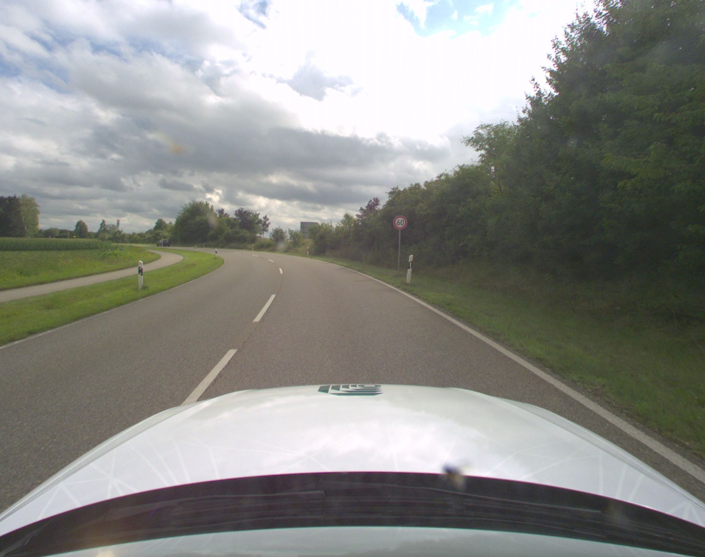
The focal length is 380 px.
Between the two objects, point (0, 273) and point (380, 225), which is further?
point (380, 225)

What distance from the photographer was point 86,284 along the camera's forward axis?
16034 millimetres

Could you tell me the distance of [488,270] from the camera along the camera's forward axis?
14244 mm

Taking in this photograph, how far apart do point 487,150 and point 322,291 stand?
31.6 feet

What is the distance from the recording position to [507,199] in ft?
45.3

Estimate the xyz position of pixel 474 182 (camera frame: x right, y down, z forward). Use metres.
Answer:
(5.12, -4.02, 15.86)

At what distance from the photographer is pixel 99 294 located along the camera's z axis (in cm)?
1273

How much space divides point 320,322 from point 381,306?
207cm

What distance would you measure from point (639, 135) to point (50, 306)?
15073 mm

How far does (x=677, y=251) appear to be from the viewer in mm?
7511

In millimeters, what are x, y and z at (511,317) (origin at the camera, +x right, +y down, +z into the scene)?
(3187, 751, 7869)

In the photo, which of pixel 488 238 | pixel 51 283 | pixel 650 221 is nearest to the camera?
pixel 650 221

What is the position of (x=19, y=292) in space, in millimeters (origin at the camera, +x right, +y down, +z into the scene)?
(-11694, 480, 13354)

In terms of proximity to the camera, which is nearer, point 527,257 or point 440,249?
point 527,257

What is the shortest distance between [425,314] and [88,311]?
300 inches

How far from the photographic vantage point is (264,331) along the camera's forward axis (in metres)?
6.69

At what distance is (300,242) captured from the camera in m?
54.3

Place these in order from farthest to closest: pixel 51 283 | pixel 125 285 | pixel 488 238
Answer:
pixel 51 283, pixel 125 285, pixel 488 238

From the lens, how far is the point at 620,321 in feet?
25.3

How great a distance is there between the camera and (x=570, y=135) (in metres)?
8.80

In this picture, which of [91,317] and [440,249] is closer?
[91,317]

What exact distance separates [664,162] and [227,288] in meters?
11.8

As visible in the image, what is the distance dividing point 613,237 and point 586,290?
1.47 metres
